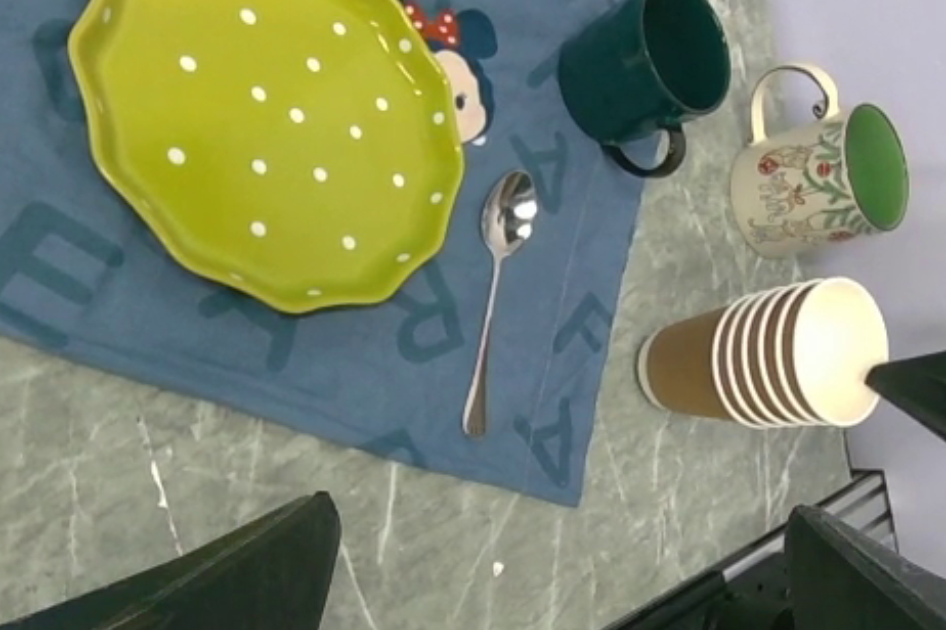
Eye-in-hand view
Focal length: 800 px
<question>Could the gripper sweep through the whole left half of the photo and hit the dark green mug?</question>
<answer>no</answer>
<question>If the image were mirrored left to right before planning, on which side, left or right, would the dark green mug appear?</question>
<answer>left</answer>
